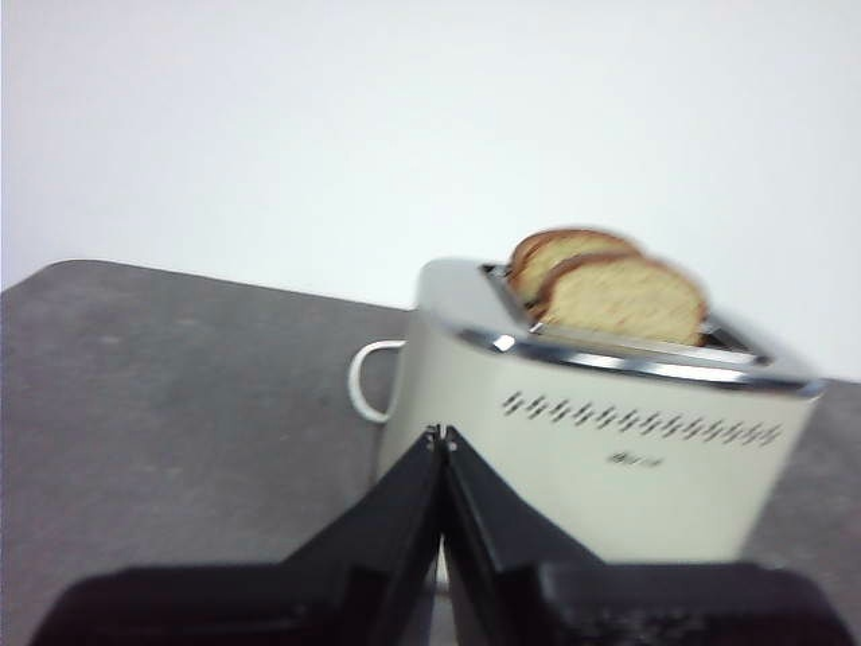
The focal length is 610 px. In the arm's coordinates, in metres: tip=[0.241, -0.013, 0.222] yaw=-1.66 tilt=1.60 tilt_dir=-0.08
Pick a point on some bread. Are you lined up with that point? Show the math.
Bread: pixel (626, 295)
Going straight down, the gripper lands: below the picture
Error right in the picture: about 0.111 m
Error up in the picture: about 0.220 m
Picture right, in the arm's axes = (cos(yaw), sin(yaw)) = (cos(-1.66), sin(-1.66)) = (-0.089, -0.996)
Picture up, in the arm's axes = (-sin(yaw), cos(yaw)) = (0.996, -0.089)
Move = error right * picture right + error up * picture up = 0.111 * (-0.089, -0.996) + 0.220 * (0.996, -0.089) = (0.209, -0.130) m
Target = tip + move = (0.241, -0.013) + (0.209, -0.130) = (0.450, -0.143) m
Length of the move = sqrt(0.209^2 + (-0.130)^2) = 0.246 m
Lined up (within 0.02 m)? 0.246 >= 0.02, so no
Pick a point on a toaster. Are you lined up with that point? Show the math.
Toaster: pixel (650, 447)
Going straight down, the gripper lands: below the picture
Error right in the picture: about 0.139 m
Error up in the picture: about 0.187 m
Picture right, in the arm's axes = (cos(yaw), sin(yaw)) = (cos(-1.66), sin(-1.66)) = (-0.089, -0.996)
Picture up, in the arm's axes = (-sin(yaw), cos(yaw)) = (0.996, -0.089)
Move = error right * picture right + error up * picture up = 0.139 * (-0.089, -0.996) + 0.187 * (0.996, -0.089) = (0.174, -0.155) m
Target = tip + move = (0.241, -0.013) + (0.174, -0.155) = (0.415, -0.168) m
Length of the move = sqrt(0.174^2 + (-0.155)^2) = 0.233 m
Lined up (within 0.02 m)? 0.233 >= 0.02, so no
